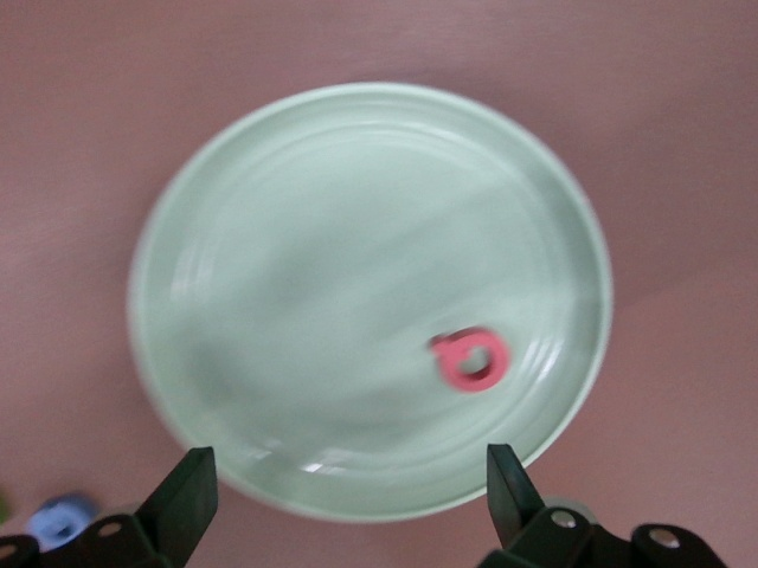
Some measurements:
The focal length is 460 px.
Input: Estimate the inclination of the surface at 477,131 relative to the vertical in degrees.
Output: 41 deg
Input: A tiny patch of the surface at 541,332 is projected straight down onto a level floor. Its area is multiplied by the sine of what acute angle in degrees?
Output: 68 deg
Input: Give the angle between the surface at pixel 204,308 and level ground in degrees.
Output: 23 deg
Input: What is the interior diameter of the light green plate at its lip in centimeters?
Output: 19 centimeters
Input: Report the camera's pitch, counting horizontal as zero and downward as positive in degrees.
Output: 71 deg
